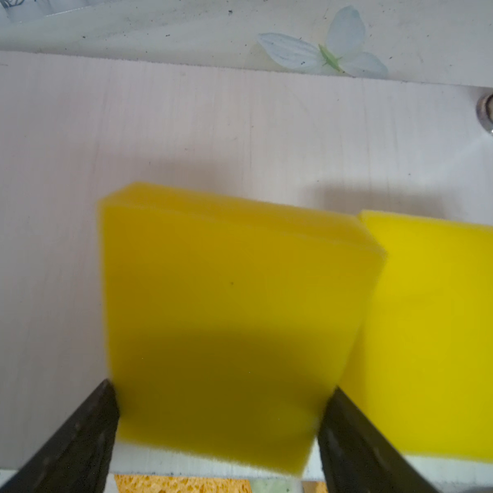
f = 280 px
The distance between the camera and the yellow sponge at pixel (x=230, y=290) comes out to 7 cm.
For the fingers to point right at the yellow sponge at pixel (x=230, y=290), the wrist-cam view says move up.
